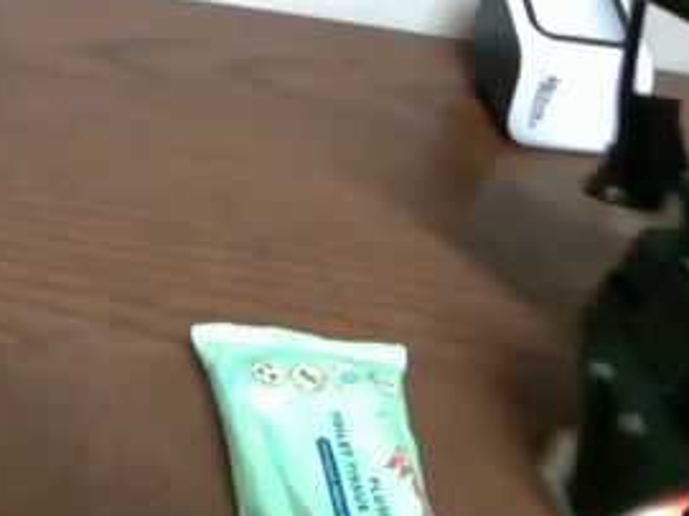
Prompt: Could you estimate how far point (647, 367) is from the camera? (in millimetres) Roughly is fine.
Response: I'd estimate 242 mm.

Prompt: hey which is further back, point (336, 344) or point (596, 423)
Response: Point (336, 344) is the more distant one.

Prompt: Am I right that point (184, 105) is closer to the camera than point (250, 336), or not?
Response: No.

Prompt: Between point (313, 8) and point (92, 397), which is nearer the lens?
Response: That would be point (92, 397).

